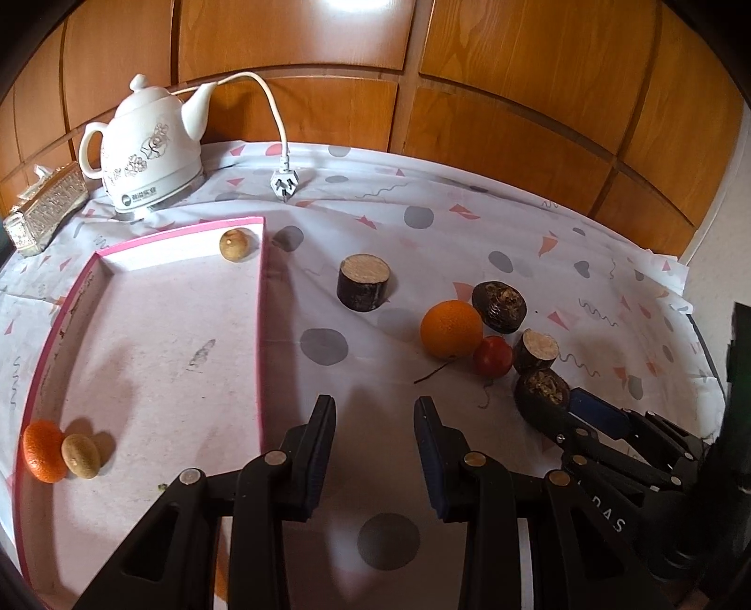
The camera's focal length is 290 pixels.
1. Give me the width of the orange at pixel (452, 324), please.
Roughly 40 mm
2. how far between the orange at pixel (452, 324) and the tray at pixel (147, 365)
Roughly 199 mm
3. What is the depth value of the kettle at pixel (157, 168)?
Roughly 235 mm
